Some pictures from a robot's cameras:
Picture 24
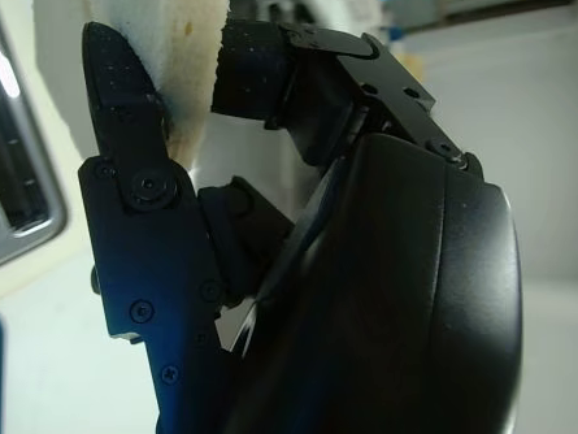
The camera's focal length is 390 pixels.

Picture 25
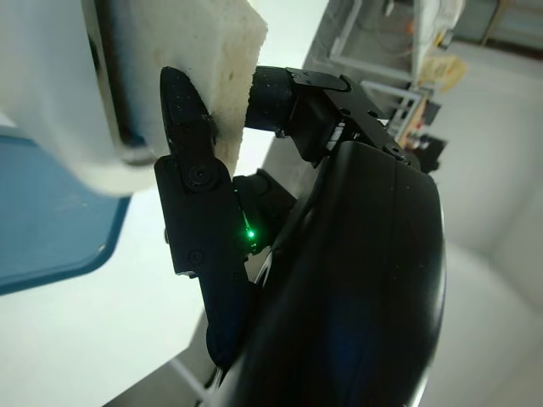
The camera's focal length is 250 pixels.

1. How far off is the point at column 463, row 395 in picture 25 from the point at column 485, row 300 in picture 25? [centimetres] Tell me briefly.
118 centimeters or so.
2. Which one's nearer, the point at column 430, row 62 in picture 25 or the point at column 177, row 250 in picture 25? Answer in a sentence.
Pretty sure it's the point at column 177, row 250 in picture 25.
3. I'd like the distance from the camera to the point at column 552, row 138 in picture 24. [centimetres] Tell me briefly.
Roughly 407 centimeters from the viewpoint.
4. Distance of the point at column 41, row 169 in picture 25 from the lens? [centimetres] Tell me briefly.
Estimated at 25 centimeters.
